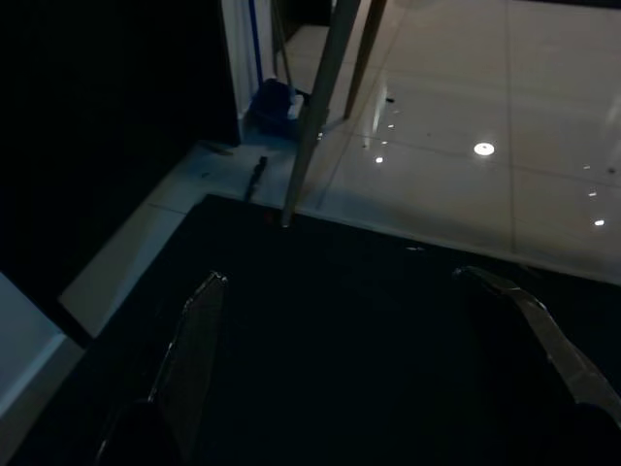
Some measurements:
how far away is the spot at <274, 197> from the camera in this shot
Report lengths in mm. 1213 mm
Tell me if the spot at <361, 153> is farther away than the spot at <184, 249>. Yep
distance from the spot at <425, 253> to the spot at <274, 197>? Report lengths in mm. 472 mm
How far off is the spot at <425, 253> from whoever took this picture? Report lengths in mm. 1063 mm
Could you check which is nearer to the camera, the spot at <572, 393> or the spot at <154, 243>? The spot at <572, 393>
